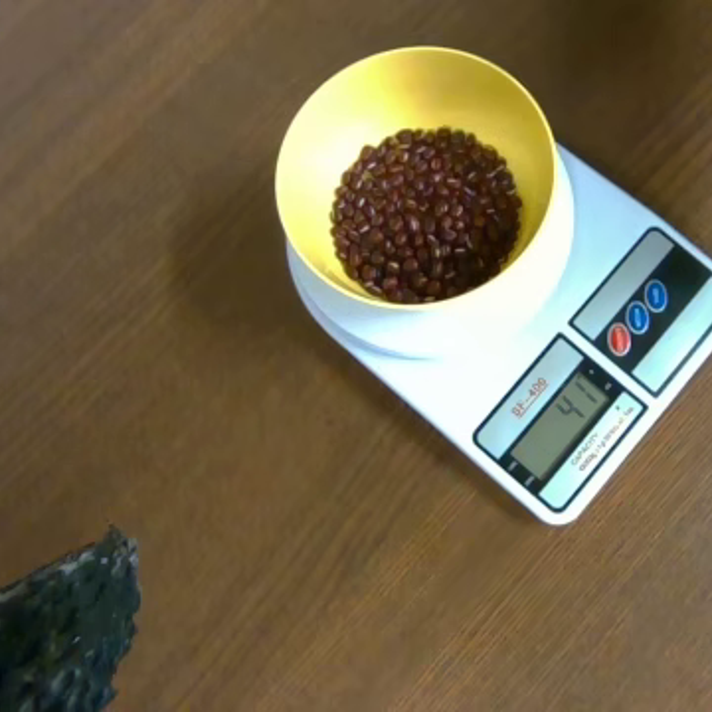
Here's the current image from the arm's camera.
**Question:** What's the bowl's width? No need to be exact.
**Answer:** 5 inches.

